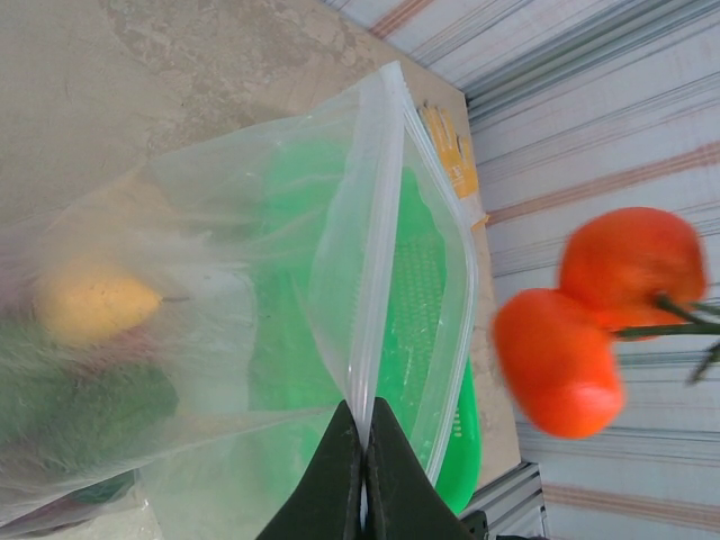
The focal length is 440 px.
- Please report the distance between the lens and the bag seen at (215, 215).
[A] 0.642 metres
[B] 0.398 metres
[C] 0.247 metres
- B
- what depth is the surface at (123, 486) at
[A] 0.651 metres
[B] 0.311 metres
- B
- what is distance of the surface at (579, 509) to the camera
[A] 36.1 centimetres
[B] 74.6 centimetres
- B
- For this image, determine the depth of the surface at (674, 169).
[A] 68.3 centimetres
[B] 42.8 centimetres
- A
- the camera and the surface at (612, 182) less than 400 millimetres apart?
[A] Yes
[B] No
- B
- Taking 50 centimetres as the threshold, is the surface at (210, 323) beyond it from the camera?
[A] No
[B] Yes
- A
